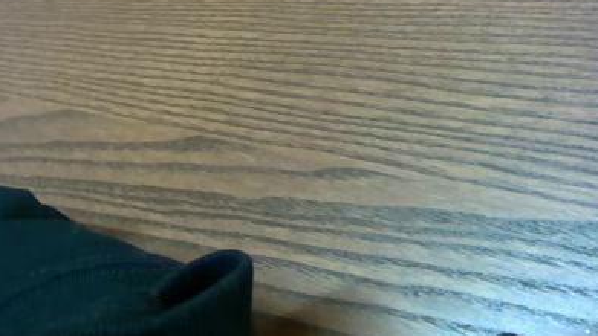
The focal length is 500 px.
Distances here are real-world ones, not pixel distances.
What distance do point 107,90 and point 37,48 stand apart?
0.089 metres

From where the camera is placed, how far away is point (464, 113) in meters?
0.174

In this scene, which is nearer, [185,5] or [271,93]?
[271,93]

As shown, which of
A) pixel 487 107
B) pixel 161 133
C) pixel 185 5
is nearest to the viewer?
pixel 487 107

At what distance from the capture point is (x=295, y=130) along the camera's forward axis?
7.90 inches

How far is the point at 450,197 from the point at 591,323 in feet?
0.172

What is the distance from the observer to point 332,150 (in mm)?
190

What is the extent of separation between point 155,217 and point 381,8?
13.1 cm

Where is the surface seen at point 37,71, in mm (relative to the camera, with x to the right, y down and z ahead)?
(-161, -60, 302)

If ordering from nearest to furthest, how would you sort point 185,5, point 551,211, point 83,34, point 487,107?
point 551,211, point 487,107, point 185,5, point 83,34

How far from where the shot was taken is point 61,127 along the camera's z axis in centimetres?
26.8

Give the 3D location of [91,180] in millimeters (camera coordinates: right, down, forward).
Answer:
(-102, 6, 241)

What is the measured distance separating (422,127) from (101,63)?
0.188 meters

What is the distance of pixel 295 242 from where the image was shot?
0.181 meters

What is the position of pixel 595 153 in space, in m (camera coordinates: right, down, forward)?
(0.089, -0.004, 0.151)

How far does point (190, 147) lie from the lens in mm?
222

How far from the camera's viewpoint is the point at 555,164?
0.506 ft

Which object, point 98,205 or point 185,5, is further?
point 185,5

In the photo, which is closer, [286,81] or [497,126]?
[497,126]

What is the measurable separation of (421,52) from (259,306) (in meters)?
0.112

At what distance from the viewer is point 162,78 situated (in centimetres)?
24.8

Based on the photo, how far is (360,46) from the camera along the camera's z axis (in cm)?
20.4

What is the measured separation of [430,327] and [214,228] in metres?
0.091
